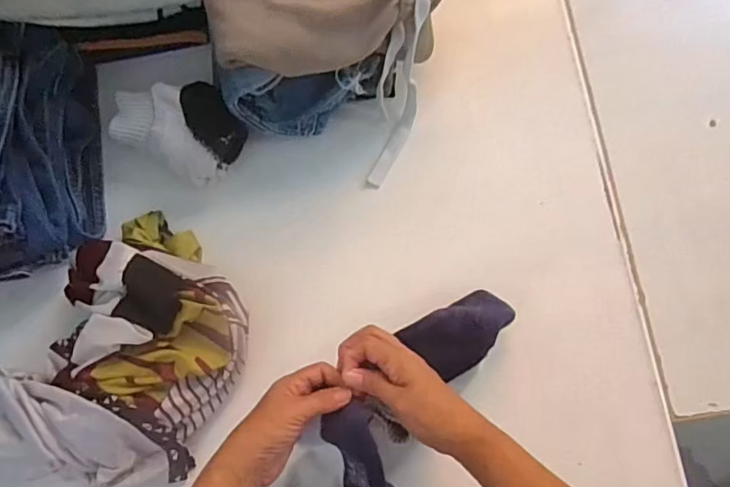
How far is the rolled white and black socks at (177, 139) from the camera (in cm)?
56.6
